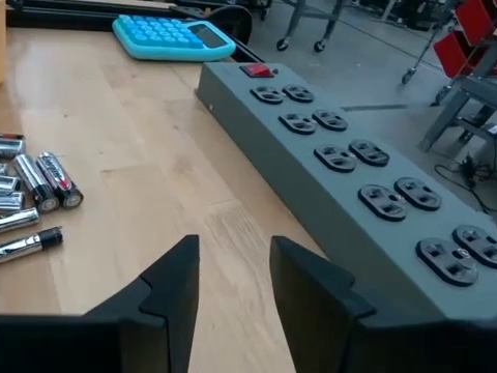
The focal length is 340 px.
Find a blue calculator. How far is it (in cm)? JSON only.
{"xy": [167, 39], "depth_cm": 42.3}
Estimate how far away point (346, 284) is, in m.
0.070
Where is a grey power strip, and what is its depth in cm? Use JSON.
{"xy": [383, 237], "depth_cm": 20.1}
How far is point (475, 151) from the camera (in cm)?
227.9
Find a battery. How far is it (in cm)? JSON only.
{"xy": [68, 193], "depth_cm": 21.5}
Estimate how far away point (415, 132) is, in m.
2.378
